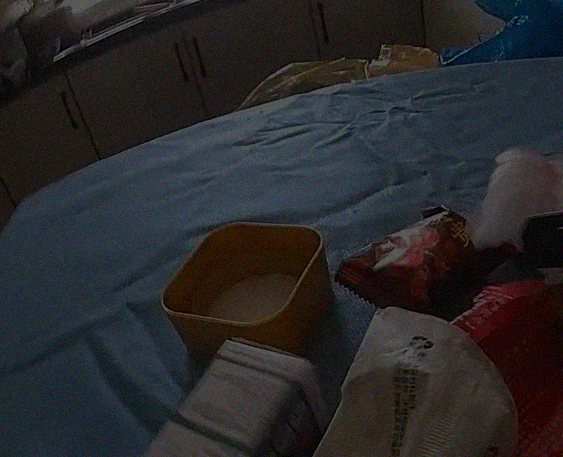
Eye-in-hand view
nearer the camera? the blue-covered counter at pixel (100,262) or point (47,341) point (47,341)
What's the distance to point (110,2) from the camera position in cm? 169.7 centimetres
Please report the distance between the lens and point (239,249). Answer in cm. 23.6 centimetres
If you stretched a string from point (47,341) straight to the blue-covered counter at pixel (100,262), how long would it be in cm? 7.0 centimetres
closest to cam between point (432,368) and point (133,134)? point (432,368)
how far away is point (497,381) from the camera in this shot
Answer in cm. 10.7 centimetres
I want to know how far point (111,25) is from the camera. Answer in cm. 164.9 centimetres
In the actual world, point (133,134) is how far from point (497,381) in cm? 148.5 centimetres
